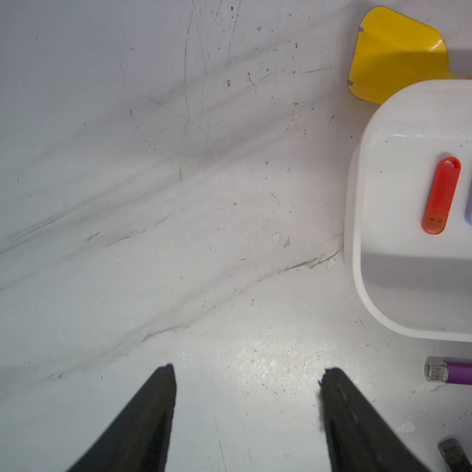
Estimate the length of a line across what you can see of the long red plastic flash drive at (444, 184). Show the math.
Physical size ~ 6.8 cm
Edges: (430, 234), (452, 157)
Size in pixels = sqrt((452 - 430)**2 + (234 - 157)**2) = 80 px
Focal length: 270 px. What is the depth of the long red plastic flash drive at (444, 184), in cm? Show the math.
Distance = focal length * physical size / size in pixels = 270 * 6.8 / 80 = 22.9 cm
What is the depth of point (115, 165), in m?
0.260
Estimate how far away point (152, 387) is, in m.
0.081
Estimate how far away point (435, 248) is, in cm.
24.2
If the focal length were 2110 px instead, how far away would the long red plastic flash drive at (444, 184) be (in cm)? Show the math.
Distance = focal length * physical size / size in pixels = 2110 * 6.8 / 80 = 179.3 cm
